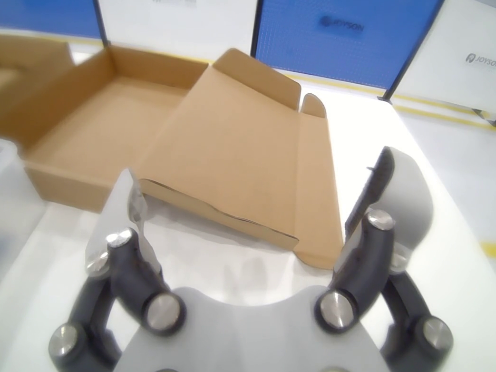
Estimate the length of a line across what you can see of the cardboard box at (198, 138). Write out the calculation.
Actual size ≈ 48.0 cm
Opposite edges: (29, 97), (333, 172)
Size in pixels = √((333 − 29)² + (172 − 97)²) = 313 px
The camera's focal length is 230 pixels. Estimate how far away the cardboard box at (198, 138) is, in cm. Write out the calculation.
Depth = focal length × actual size ÷ size in pixels = 230 × 48.0 ÷ 313 = 35.3 cm
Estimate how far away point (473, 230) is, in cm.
143.9
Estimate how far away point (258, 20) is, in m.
2.05
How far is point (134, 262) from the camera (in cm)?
7.3
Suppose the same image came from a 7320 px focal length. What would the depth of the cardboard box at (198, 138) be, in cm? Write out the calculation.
Depth = focal length × actual size ÷ size in pixels = 7320 × 48.0 ÷ 313 = 1122.6 cm
